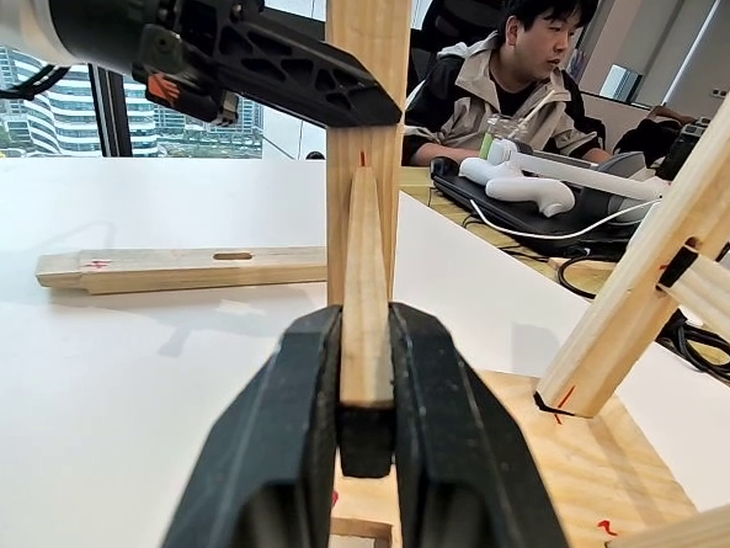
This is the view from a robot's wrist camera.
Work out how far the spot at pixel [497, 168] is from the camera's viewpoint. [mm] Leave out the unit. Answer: 651
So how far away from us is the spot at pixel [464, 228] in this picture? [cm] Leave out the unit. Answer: 56.4
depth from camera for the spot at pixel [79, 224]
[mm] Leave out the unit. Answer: 350
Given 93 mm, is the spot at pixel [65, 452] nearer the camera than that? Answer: No
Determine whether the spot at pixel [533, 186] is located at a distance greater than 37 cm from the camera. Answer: Yes
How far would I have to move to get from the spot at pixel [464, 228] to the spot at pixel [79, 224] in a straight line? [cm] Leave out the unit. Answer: 46.7
